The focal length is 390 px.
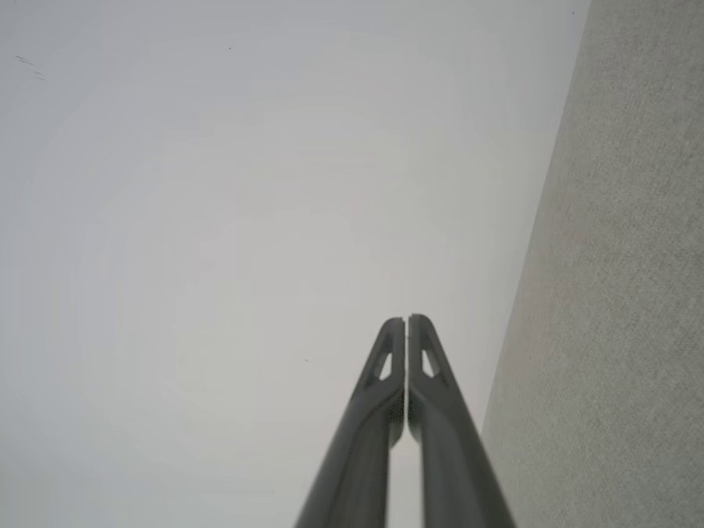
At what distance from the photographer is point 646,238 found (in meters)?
0.191

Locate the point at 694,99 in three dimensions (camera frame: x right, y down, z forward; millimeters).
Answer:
(159, -77, 157)

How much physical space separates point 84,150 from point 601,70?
57.3 centimetres

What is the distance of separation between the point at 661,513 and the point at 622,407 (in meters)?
0.054

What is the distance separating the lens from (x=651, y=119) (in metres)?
0.190

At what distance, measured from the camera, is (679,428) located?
6.44 inches

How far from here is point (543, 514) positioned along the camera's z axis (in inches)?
12.57

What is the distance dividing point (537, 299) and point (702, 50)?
0.858 feet

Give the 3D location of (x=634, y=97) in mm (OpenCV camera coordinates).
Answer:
(168, -100, 208)

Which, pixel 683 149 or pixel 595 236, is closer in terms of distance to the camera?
pixel 683 149

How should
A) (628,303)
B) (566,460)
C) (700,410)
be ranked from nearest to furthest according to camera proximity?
(700,410), (628,303), (566,460)

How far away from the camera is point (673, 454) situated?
167 millimetres

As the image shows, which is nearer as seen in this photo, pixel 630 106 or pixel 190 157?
pixel 630 106

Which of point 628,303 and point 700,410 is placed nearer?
point 700,410

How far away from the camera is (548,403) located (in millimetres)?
318

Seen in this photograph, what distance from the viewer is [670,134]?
174 millimetres

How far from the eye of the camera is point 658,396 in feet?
0.581

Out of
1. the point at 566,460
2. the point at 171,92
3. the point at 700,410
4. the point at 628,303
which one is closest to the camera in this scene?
the point at 700,410

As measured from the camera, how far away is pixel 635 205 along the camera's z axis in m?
0.202

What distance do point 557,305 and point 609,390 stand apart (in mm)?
100

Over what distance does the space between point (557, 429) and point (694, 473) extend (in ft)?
0.482

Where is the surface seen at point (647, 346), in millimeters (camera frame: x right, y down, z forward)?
(157, 44, 187)

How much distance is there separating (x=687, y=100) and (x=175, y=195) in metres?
0.541
